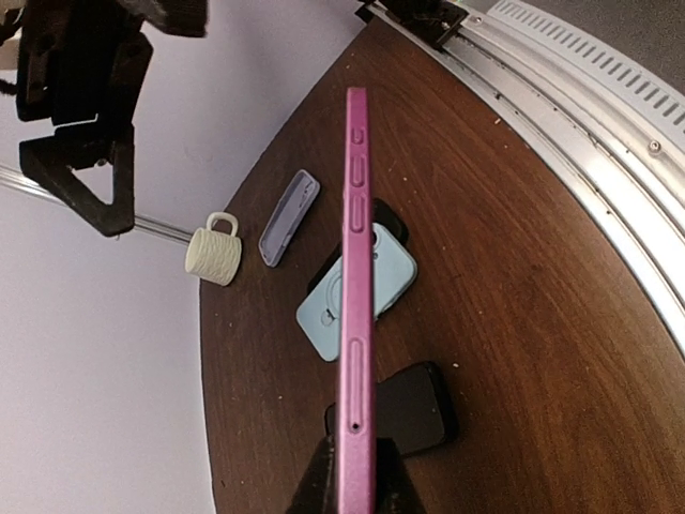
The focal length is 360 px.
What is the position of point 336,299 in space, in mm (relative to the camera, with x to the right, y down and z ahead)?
(-17, 33, 380)

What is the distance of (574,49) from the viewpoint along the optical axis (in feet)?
0.82

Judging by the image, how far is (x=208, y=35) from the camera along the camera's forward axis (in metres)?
0.56

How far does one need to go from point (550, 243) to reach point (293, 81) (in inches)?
24.92

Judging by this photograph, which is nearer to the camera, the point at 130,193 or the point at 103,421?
the point at 130,193

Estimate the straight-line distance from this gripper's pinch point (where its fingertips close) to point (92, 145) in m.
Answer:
0.19

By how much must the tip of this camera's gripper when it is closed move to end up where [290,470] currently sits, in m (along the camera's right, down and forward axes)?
(-0.079, 0.202, 0.308)

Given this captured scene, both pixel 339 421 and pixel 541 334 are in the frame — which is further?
pixel 541 334

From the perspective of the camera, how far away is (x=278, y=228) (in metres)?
0.57

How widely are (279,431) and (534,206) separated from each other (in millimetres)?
400

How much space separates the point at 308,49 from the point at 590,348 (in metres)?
0.70

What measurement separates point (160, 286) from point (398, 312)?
0.67 m

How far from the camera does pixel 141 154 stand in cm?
71.3

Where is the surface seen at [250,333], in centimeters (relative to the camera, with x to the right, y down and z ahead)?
(-16.3, 10.6, 56.0)

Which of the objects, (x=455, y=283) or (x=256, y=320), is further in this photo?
(x=256, y=320)

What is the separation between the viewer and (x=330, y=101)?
573 millimetres

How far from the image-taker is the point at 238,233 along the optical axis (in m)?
0.71

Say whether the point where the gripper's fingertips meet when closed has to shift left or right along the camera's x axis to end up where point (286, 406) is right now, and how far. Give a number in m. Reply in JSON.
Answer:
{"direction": "left", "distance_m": 0.087}

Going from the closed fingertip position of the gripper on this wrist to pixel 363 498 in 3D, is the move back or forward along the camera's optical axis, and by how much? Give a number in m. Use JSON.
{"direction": "back", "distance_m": 0.033}

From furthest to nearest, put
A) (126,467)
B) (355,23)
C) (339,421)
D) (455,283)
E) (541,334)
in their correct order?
(355,23) > (126,467) > (455,283) > (541,334) > (339,421)

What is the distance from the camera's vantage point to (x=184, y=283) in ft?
2.77

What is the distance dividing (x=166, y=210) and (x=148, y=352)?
388 mm

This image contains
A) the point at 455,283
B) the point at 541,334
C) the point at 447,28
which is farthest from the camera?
the point at 447,28

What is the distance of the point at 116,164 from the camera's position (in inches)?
6.01

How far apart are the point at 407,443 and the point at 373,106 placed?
422mm

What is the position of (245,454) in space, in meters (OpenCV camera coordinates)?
(-0.164, 0.287, 0.488)

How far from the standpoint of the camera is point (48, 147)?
0.13 meters
